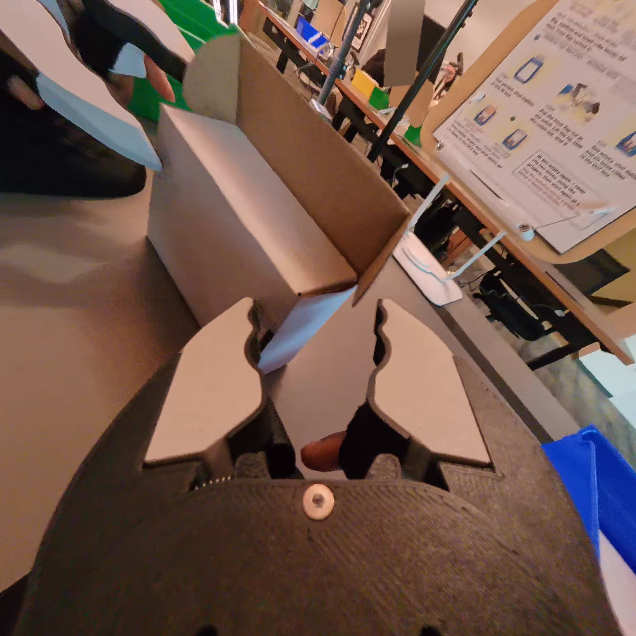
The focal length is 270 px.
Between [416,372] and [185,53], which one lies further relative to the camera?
[185,53]

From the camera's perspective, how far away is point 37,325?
0.502 feet

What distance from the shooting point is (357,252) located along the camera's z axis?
0.156 m

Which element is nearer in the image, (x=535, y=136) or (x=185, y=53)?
(x=185, y=53)

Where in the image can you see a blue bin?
(599, 488)

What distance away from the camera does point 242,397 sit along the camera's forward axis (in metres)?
0.075

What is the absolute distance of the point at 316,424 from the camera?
0.691ft

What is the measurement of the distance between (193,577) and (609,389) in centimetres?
509.1

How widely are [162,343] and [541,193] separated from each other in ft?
1.668

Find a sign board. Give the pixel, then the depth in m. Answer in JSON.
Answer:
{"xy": [537, 117], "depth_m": 0.384}

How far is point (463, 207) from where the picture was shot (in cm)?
155.8

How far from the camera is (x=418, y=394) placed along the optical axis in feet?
0.252

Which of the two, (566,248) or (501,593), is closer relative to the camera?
(501,593)

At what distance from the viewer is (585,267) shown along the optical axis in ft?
6.064

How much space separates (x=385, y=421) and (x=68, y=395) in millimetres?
168

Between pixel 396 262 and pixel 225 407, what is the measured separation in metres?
0.461

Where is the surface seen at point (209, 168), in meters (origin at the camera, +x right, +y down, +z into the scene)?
(-0.059, -0.081, 0.145)

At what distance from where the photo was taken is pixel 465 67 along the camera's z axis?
364.0 cm

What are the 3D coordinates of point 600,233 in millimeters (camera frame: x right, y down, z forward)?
(371, -111, 350)
